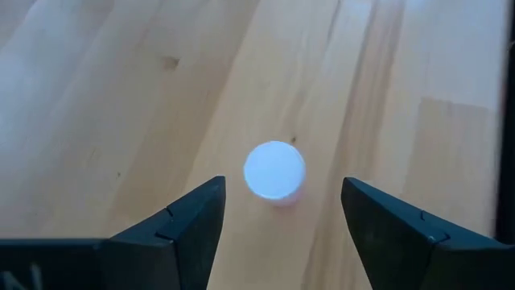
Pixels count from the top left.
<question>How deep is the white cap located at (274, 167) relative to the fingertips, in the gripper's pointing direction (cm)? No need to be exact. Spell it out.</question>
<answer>One centimetre.</answer>
